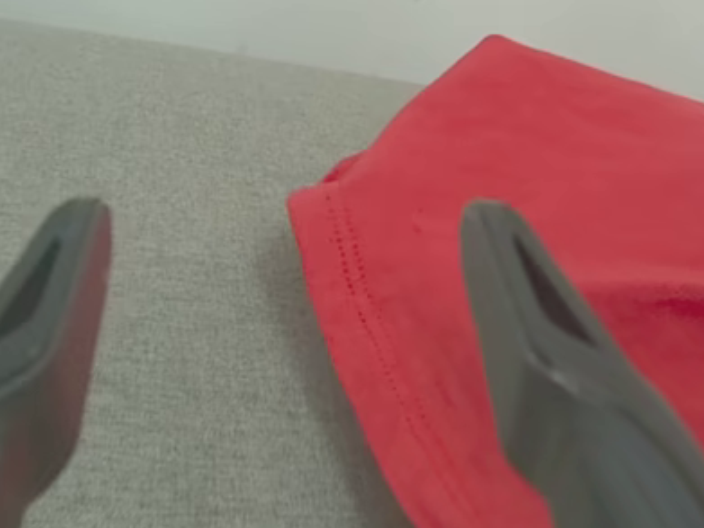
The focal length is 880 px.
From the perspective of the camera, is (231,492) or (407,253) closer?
(231,492)

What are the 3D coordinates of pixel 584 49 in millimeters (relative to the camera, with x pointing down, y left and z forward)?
(-162, -173, 668)

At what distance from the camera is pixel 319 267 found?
10.16 inches

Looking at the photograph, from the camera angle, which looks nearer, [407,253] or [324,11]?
[407,253]

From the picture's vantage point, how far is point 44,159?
11.64 inches

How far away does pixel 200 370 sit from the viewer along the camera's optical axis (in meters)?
0.238

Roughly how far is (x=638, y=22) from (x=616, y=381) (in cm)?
63.8

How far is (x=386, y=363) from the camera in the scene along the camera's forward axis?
234 millimetres

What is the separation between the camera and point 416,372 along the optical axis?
0.232 metres

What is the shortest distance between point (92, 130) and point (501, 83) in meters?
0.153

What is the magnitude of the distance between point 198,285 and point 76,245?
0.171 m

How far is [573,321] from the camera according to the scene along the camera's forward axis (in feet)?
0.304

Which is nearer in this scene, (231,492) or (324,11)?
(231,492)

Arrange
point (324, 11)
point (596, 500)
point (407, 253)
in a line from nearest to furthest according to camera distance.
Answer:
point (596, 500)
point (407, 253)
point (324, 11)

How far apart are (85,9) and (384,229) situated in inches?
15.36

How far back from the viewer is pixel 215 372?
9.38 inches

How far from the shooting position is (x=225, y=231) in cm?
28.9

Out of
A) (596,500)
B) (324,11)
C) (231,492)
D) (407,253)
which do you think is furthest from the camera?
(324,11)

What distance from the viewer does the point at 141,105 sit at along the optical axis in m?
0.348

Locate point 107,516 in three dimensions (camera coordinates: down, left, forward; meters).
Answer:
(0.057, 0.056, 0.198)

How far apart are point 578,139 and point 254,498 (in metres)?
0.175

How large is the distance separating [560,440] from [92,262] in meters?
0.052

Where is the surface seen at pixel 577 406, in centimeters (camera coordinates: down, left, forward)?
(1.3, -2.0, 8.3)
